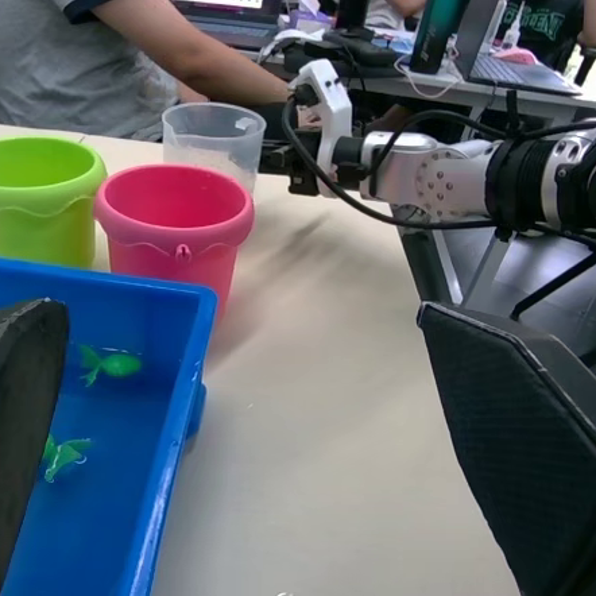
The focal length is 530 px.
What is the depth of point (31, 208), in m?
0.37
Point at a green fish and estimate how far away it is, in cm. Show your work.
Location: (117, 366)
Endpoints: (83, 366), (139, 361)
Apparent span = √((139 - 83)² + (366 - 361)²) = 56 px
Actual span ≈ 3.7 cm
Distance = focal length · actual span / apparent span = 530 · 3.7 / 56 = 35.0 cm
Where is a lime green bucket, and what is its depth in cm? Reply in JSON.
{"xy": [24, 190], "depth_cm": 36.3}
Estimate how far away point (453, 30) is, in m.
1.04
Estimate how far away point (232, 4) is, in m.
1.28
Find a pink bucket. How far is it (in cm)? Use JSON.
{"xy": [169, 204], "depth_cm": 44.1}
